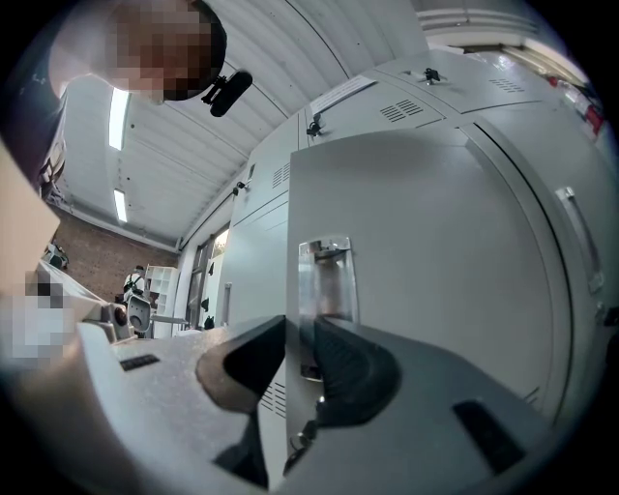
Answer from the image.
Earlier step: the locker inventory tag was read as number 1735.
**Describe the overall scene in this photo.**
A wide fisheye view shows a gripper with dark fingertips in front of a bank of grey metal lockers or cabinets, with one door standing partly open near the fingers. A person with a blurred face leans in at the upper left, and behind them is a room with a pale ribbed ceiling, strip lights and white shelving. Someone else can be seen far off in the background.

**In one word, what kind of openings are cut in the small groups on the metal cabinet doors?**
Slots

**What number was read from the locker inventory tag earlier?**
Number 1735

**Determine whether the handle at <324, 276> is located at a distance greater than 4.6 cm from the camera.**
Yep.

